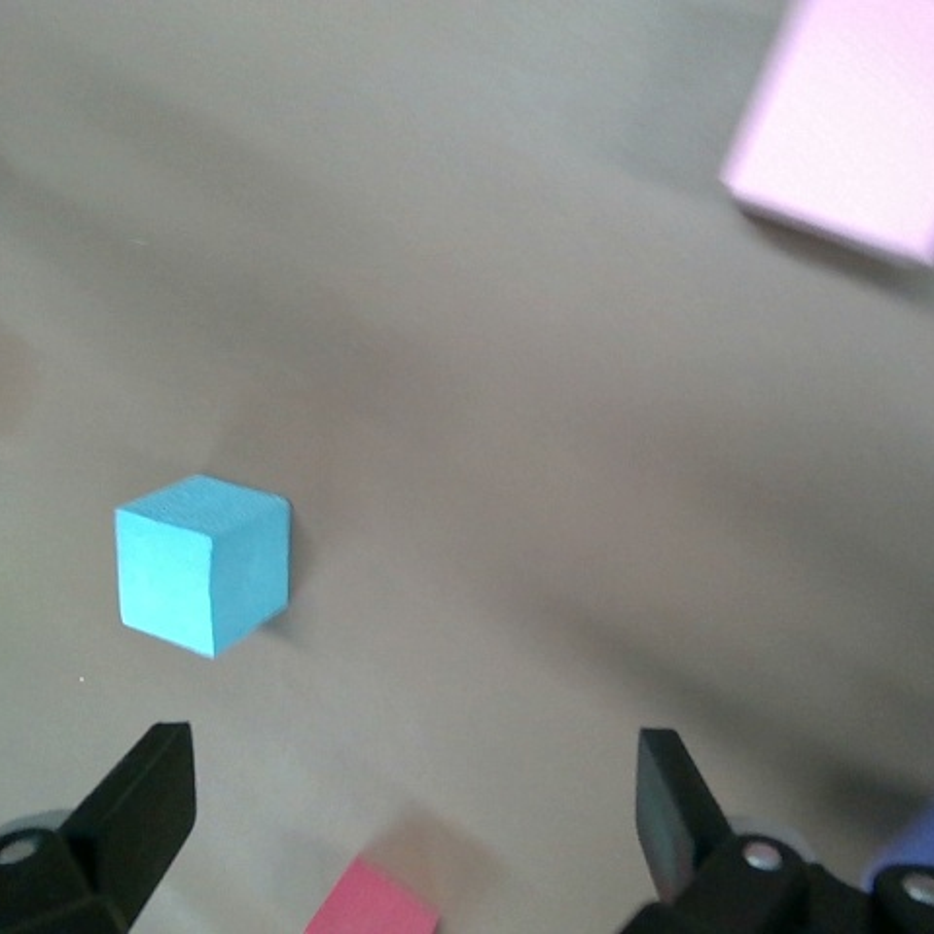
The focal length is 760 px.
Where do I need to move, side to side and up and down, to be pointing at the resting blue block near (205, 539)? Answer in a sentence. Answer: Jog 0.108 metres to the left and 0.007 metres up.
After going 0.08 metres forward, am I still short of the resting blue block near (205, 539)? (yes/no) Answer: yes
